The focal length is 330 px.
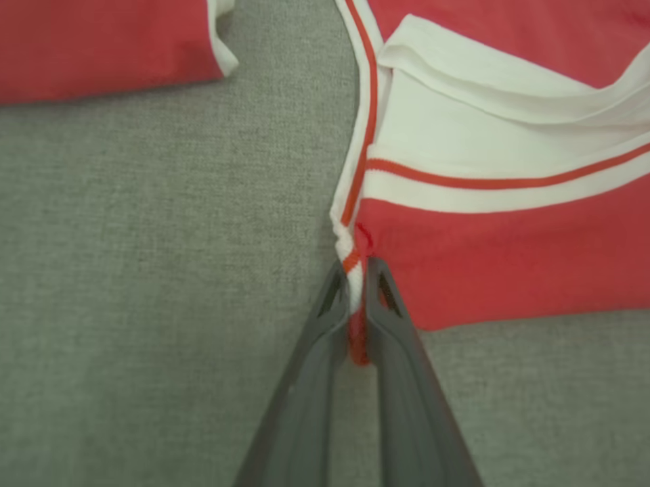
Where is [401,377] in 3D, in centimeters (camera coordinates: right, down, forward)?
(1.5, 2.6, 6.4)

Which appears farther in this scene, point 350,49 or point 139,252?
point 350,49

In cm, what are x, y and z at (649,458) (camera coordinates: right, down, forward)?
(11.1, 7.4, 10.0)

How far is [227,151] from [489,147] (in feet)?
0.307

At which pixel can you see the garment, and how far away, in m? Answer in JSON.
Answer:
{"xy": [563, 258], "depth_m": 0.111}

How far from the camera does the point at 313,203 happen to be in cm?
10.7

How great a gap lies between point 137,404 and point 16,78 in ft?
0.315

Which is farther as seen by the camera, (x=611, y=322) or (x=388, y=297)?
(x=611, y=322)

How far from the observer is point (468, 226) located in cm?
10.6

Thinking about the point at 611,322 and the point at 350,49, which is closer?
the point at 611,322

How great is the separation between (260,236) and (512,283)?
8.4 cm

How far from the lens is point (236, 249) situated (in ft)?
0.329

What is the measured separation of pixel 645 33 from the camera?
14.8cm

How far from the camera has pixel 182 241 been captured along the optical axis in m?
0.099

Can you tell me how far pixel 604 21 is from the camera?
0.146m

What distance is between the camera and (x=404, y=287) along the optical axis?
0.101 metres

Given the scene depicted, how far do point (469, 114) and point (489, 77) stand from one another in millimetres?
18

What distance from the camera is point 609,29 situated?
14.4 centimetres
